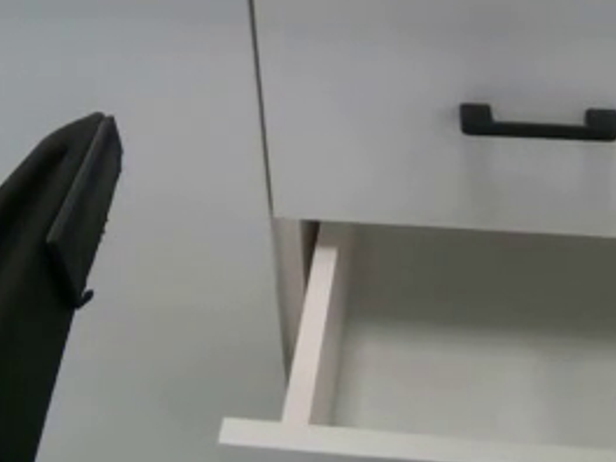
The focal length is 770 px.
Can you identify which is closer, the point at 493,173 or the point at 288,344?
the point at 493,173

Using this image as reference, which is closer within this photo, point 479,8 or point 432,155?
point 479,8

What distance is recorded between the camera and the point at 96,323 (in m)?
0.702

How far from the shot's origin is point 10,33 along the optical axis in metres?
0.518

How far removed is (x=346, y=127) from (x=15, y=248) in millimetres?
442

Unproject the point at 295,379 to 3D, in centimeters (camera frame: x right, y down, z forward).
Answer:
(-0.8, 10.3, 54.4)

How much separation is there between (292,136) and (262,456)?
215 millimetres

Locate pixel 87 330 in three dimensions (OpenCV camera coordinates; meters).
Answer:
(-0.195, 0.088, 0.707)

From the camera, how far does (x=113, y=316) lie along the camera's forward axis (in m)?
0.693

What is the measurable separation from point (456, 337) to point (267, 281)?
7.94 inches

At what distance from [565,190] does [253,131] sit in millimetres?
227

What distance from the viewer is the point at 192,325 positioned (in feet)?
2.254

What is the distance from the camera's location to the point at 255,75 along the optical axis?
0.515 metres

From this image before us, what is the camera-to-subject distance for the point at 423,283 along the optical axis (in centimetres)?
77.0

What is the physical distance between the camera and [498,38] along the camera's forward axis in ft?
1.550

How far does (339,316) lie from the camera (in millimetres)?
675

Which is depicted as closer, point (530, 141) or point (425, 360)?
point (530, 141)
